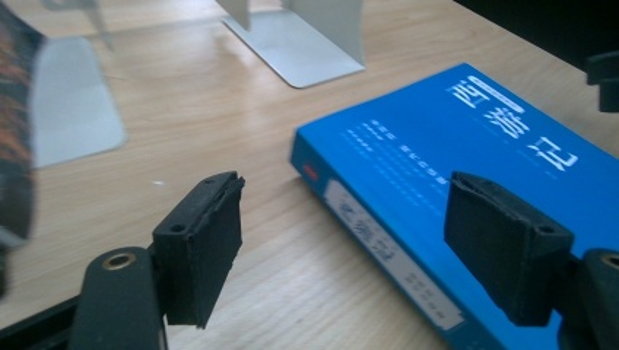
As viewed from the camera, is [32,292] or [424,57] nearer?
[32,292]

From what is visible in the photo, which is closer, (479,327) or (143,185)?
(479,327)

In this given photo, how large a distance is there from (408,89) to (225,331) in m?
0.184

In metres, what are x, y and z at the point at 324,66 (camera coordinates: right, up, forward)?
(0.015, 0.102, 0.297)

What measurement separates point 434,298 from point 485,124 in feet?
0.413

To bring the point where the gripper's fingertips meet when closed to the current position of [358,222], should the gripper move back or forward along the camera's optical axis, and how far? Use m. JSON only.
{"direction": "forward", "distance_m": 0.045}

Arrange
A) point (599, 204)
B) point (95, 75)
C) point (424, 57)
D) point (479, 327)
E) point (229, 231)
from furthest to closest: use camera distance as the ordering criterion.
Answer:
point (424, 57)
point (95, 75)
point (599, 204)
point (479, 327)
point (229, 231)

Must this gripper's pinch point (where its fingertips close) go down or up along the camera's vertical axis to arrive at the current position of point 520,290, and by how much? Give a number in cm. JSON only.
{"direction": "down", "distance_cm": 1.8}

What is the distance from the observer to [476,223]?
3.18 inches

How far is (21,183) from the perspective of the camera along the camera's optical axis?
0.542 feet

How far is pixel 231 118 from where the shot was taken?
23.2 cm

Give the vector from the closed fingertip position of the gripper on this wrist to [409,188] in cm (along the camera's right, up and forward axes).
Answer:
(3.9, -0.1, 4.5)

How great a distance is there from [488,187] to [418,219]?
0.066 metres

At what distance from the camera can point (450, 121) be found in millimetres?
201

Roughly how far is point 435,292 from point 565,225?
0.279ft

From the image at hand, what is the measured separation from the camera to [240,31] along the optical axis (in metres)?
0.311

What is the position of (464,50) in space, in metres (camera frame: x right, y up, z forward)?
(0.190, 0.152, 0.383)

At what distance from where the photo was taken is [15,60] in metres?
0.208

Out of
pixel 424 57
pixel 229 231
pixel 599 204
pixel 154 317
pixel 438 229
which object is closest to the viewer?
pixel 154 317

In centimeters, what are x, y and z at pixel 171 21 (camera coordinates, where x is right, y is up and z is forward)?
(-13.4, 14.9, 30.5)

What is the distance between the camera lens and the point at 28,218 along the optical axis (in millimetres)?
159

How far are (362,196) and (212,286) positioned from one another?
9.0cm

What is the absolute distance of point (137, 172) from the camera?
0.616 ft

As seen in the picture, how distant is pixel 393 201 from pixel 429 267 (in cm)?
3.4

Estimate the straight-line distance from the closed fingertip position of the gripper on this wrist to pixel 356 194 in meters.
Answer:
0.041

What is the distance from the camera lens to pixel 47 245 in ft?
0.499
